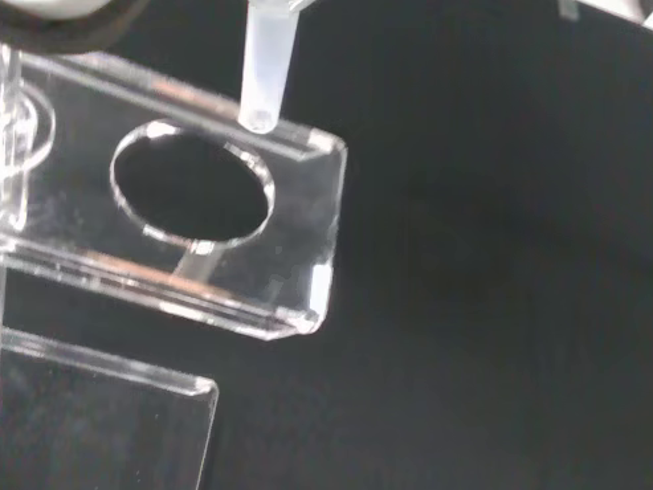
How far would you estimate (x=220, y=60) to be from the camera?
559mm

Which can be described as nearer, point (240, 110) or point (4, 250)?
point (4, 250)

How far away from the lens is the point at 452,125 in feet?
1.977

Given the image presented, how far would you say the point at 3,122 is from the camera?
0.214 metres

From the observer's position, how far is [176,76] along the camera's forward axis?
1.752 ft

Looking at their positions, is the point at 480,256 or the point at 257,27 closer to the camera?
the point at 257,27

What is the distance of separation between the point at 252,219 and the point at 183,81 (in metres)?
0.116

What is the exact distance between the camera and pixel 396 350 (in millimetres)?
457

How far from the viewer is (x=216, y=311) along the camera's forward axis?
0.208 metres

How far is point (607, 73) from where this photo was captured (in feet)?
2.384

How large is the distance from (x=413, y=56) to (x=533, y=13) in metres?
0.172

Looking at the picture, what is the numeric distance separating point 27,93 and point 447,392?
0.299 meters

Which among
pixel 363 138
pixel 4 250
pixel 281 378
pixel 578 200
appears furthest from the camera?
pixel 578 200

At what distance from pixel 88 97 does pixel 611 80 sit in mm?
598

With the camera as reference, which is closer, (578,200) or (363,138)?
(363,138)

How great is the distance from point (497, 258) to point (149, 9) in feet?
0.956

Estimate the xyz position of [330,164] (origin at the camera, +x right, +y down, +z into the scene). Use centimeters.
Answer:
(0.1, -2.4, 24.4)

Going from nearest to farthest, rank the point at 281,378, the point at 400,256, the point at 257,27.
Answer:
the point at 257,27
the point at 281,378
the point at 400,256

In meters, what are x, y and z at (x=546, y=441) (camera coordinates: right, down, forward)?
(0.124, 0.112, 0.454)

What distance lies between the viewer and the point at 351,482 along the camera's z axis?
15.65 inches

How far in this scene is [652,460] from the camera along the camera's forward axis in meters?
0.473

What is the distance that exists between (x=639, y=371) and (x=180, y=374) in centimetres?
29.5

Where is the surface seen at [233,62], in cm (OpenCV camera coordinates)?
(-6.3, -12.5, 56.2)
